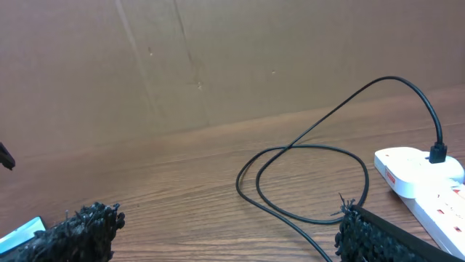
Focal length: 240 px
Input: Find the left/right offset of the white adapter relative to the tips of the gripper. (in m)
Output: Right by 0.213 metres
Input: How far ahead, along the approach direction, is the white adapter from the gripper fingers in m?
Output: Approximately 0.137 metres
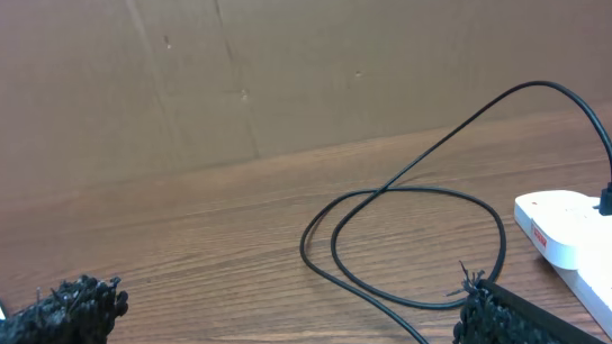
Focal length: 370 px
Input: Find the left/right offset of the white adapter located at <595, 245> relative to the tips of the gripper. (in m)
Output: Right by 0.213 metres
Input: How far ahead, along the approach direction, is the white adapter located at <595, 245> from the gripper fingers in m?
Output: Approximately 0.138 metres
